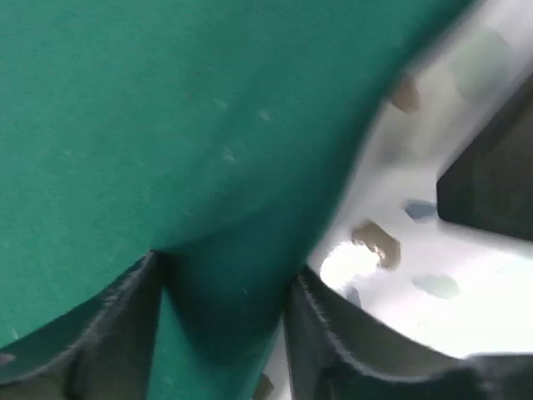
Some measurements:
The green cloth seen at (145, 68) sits six centimetres from the gripper's fingertips.
